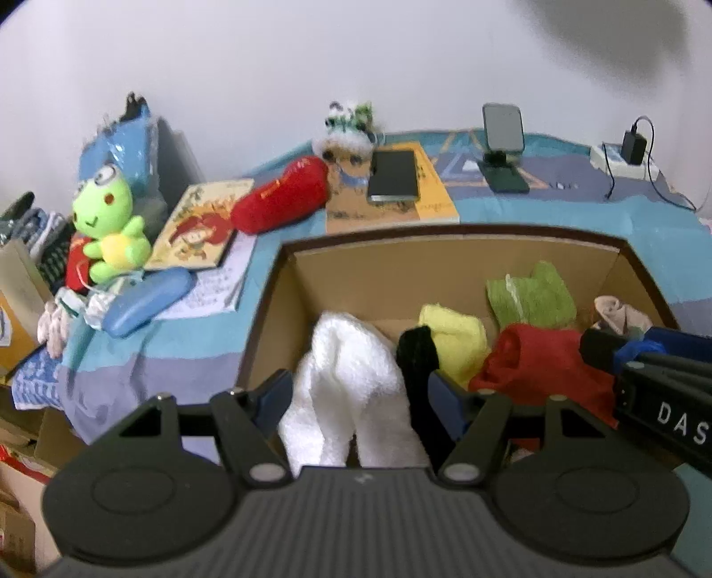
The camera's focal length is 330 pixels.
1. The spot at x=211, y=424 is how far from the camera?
8.8 centimeters
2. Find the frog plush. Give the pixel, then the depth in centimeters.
x=109, y=231, 39.1 centimeters
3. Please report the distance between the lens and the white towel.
19.4 centimeters
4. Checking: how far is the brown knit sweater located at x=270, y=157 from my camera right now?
No brown knit sweater in this image
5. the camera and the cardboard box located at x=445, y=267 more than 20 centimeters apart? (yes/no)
Yes
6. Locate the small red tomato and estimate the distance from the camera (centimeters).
Not in view
